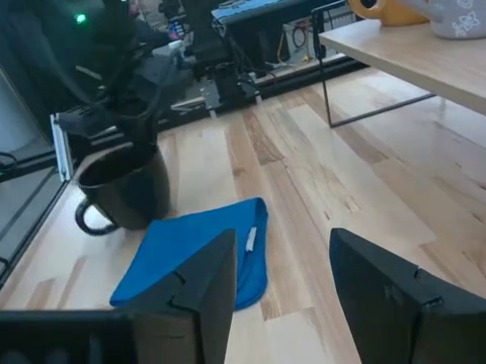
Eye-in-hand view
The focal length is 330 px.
To blur out the yellow mug at <396, 15> for privacy, which half of the image should I blur, left or right? right
To push the black mug at <124, 183> away from the light grey ceramic mug at <466, 19>, which side of the black mug at <124, 183> does my hand go on, left or right, from the camera's view? right
If the arm carries something sideways from the yellow mug at <396, 15> to the black mug at <124, 183>, which direction does it move across the picture, left or right? left
If the wrist camera were remounted upside down, on which side of the gripper would the light grey ceramic mug at <466, 19> show up in its photos, left or right? left
